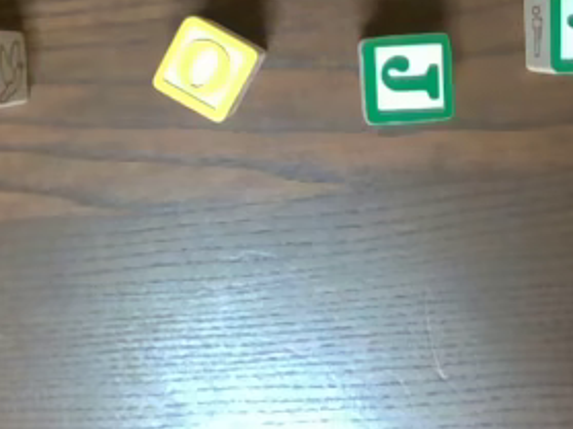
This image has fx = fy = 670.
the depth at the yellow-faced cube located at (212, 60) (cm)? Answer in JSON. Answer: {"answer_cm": 23.8}
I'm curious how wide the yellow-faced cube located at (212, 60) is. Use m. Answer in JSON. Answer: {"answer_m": 0.031}
